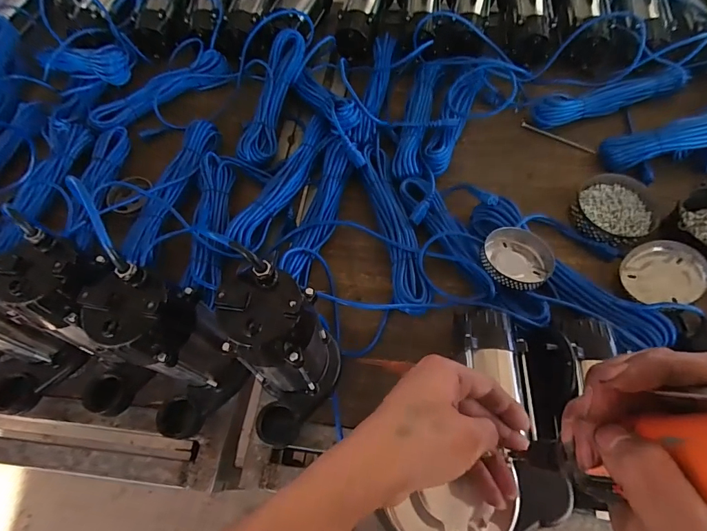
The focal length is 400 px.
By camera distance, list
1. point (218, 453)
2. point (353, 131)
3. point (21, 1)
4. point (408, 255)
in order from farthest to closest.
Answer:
1. point (21, 1)
2. point (353, 131)
3. point (408, 255)
4. point (218, 453)

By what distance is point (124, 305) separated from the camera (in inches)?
15.72

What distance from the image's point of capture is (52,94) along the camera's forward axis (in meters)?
1.034

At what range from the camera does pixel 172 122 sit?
0.936 meters

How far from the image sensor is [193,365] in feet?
1.777

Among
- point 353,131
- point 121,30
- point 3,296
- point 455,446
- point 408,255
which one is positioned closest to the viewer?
point 455,446

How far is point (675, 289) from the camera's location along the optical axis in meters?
0.615

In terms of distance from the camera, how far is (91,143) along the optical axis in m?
0.855

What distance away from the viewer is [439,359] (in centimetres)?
27.9

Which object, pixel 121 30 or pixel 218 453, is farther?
pixel 121 30

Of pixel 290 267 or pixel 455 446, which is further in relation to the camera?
pixel 290 267

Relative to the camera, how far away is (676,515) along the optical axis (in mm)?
151

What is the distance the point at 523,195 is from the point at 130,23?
1060 mm

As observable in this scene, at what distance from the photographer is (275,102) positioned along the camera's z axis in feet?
2.895

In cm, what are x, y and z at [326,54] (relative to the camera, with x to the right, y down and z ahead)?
(-6.9, -54.6, 104.3)

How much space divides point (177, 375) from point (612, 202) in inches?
30.72

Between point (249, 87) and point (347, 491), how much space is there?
962 mm

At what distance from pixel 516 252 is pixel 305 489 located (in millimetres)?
532

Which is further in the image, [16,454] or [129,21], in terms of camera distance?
[129,21]

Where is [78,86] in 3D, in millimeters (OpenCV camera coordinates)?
(-668, -434, 976)

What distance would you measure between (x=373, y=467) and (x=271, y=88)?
2.810 ft

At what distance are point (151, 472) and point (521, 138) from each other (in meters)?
0.902

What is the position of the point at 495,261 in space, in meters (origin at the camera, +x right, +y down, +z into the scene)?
(0.227, -0.007, 0.642)
